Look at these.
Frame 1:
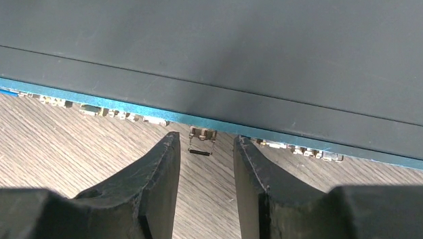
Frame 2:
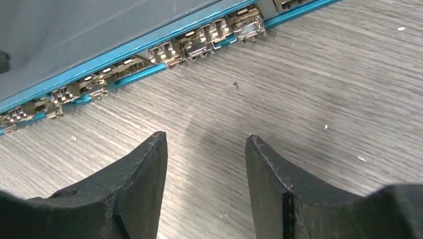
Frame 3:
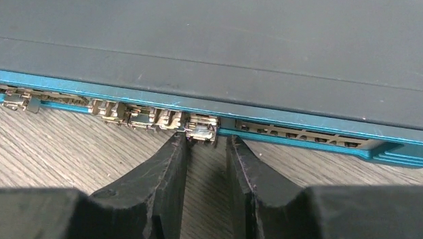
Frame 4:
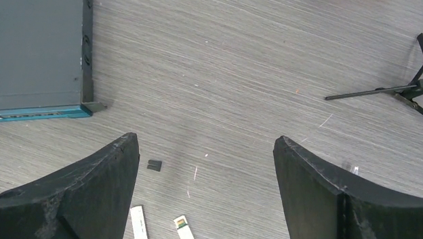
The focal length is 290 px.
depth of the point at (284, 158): 0.13 metres
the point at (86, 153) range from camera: 0.35 metres
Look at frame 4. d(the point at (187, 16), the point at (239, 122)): 0.16 metres
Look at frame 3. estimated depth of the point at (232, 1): 0.13 metres
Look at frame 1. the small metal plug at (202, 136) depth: 0.15 metres
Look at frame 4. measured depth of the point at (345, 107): 0.40 metres
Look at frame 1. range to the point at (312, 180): 0.18 metres
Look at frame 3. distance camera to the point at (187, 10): 0.13 metres
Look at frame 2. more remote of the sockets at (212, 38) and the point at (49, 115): the point at (49, 115)
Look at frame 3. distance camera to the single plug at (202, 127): 0.13 metres
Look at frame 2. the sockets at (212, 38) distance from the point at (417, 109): 0.10 metres
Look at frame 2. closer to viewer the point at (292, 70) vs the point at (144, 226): the point at (144, 226)
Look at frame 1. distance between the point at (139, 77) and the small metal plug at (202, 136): 0.04 metres
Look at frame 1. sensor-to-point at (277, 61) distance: 0.14 metres
